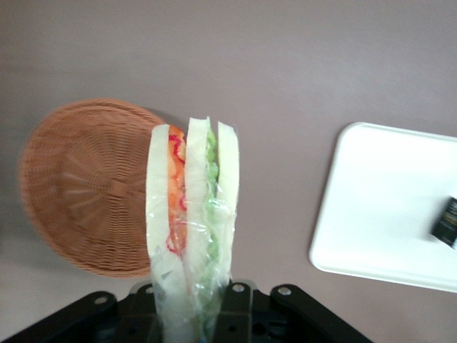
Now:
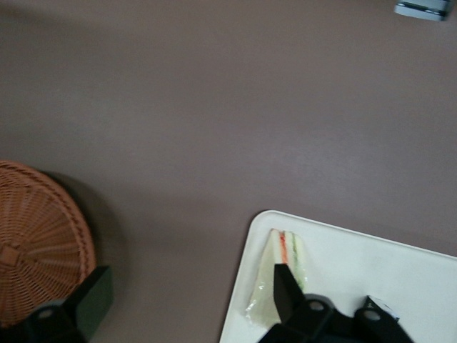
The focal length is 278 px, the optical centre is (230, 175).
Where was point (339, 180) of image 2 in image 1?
[429, 85]
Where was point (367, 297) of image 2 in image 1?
[450, 198]
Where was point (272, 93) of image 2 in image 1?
out of view
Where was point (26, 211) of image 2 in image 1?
[124, 147]
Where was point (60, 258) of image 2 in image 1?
hidden
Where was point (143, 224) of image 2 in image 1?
hidden
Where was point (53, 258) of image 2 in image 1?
hidden
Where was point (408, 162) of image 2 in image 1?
out of view
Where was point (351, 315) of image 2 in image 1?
[435, 214]
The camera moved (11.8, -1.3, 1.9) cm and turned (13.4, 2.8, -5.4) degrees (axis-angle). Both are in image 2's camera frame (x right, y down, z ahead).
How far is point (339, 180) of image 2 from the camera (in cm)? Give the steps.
Same point in image 1: (429, 85)
Lens distortion: small
With the camera's turn undone = (429, 85) rotated by (-13.4, -2.8, 5.4) degrees = (406, 171)
Disparity in x = 406 - 339 = 67 px
Pixels from centre = 406 - 230 = 176 px
Depth = (focal length × move right - pixels from centre × move ahead) / disparity = (278 × 11.8 - 176 × 1.9) / 67 = (3280.4 - 334.4) / 67 = 2946 / 67 = 44.0 cm
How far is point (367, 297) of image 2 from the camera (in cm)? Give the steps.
Same point in image 1: (450, 198)
Lens distortion: small
With the camera's turn undone = (450, 198) rotated by (-13.4, -2.8, 5.4) degrees = (434, 285)
Disparity in x = 434 - 367 = 67 px
Pixels from centre = 434 - 230 = 204 px
Depth = (focal length × move right - pixels from centre × move ahead) / disparity = (278 × 11.8 - 204 × 1.9) / 67 = (3280.4 - 387.6) / 67 = 2892.8 / 67 = 43.2 cm
